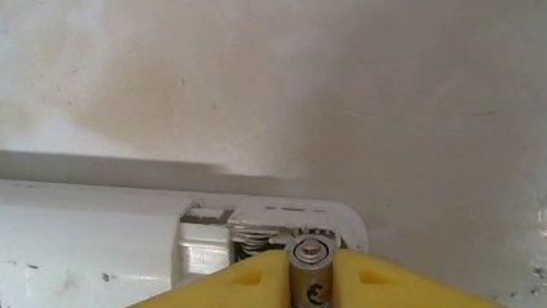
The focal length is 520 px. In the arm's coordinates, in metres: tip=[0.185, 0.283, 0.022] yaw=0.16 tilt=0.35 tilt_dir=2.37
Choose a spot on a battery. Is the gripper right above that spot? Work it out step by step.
Battery: pixel (310, 283)
Going straight down, the gripper lands at: (312, 276)
Offset right in the picture ≈ 0.001 m
Offset up in the picture ≈ 0.002 m
Picture right, in the arm's axes = (cos(yaw), sin(yaw)) = (cos(0.16), sin(0.16)) = (0.987, 0.159)
Picture up, in the arm's axes = (-sin(yaw), cos(yaw)) = (-0.159, 0.987)
Move = offset right · picture right + offset up · picture up = 0.001 · (0.987, 0.159) + 0.002 · (-0.159, 0.987) = (0.001, 0.002) m
Goal = tip + move = (0.185, 0.283) + (0.001, 0.002) = (0.186, 0.285) m
Length of the move = √(0.001² + 0.002²) = 0.002 m
Lined up (within 0.02 m)? 0.002 < 0.02, so yes
